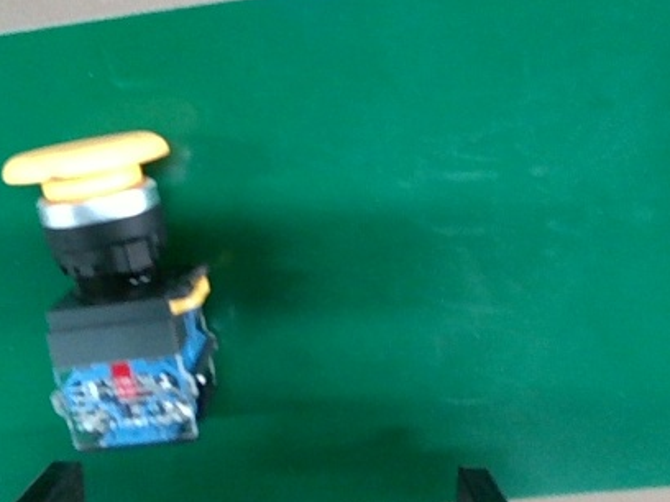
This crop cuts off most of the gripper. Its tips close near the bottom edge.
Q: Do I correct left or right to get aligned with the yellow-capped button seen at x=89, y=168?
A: left
